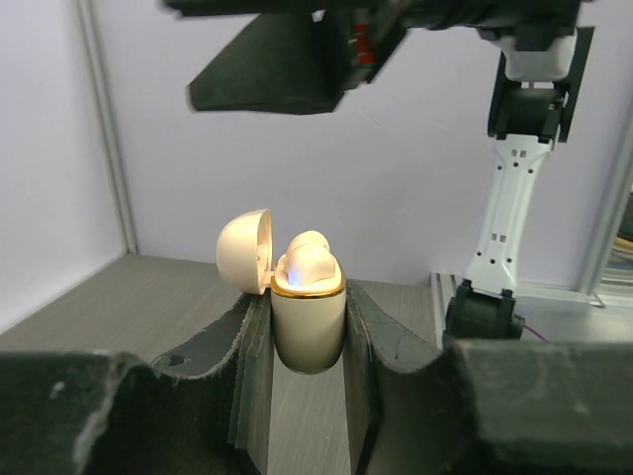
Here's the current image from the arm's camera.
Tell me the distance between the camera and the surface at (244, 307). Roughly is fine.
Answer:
110mm
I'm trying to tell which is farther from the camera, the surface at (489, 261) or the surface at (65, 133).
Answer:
The surface at (65, 133)
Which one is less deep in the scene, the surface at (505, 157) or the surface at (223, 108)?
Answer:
The surface at (223, 108)
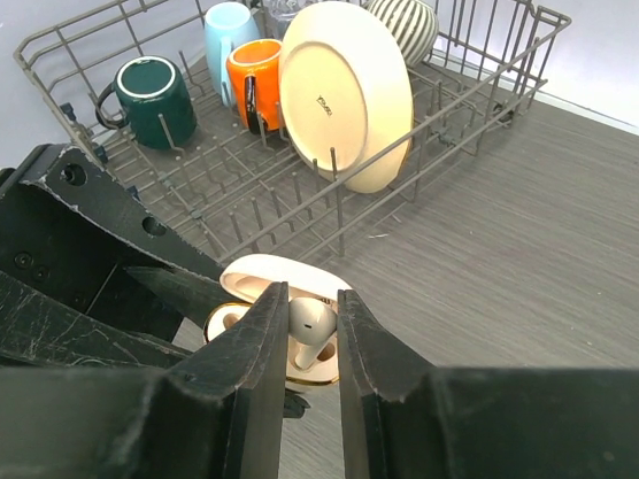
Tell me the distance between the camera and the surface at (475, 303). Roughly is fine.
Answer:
498mm
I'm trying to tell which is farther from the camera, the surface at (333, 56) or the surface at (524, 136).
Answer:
The surface at (524, 136)
